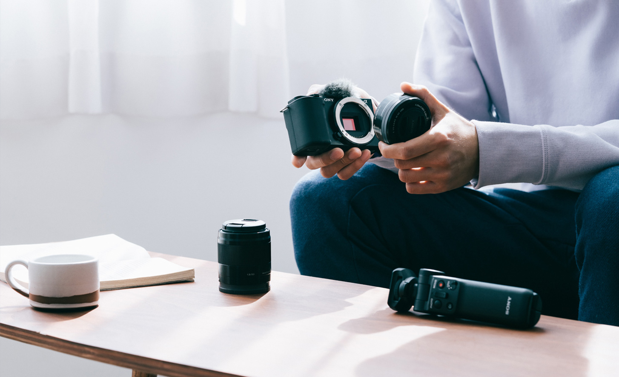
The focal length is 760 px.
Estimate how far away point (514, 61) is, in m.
1.184
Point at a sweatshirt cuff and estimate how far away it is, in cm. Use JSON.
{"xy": [508, 154], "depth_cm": 95.2}
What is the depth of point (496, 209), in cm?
107.6
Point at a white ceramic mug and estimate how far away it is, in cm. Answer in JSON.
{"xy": [58, 281], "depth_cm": 78.2}
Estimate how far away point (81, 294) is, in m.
0.783
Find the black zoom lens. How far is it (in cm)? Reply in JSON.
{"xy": [244, 256], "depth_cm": 85.8}
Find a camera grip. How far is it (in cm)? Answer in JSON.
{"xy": [308, 126], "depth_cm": 92.7}
